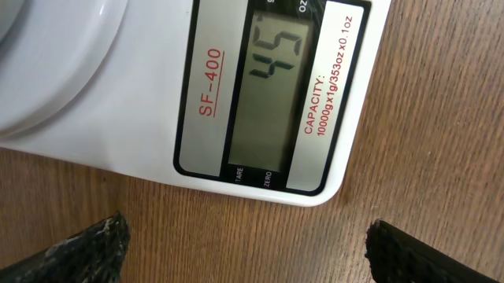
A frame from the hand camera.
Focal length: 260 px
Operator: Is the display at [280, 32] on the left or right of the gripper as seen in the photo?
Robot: Right
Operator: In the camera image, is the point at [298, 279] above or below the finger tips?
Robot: Below
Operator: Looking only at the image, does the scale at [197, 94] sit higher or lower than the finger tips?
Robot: Higher
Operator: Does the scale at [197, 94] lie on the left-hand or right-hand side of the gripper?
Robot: Left
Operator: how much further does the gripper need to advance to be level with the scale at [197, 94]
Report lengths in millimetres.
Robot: 15mm
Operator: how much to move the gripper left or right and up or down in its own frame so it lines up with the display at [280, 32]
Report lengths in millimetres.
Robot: 10mm right, then 68mm up
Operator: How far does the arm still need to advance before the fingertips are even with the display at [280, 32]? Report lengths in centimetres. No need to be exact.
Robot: 2cm
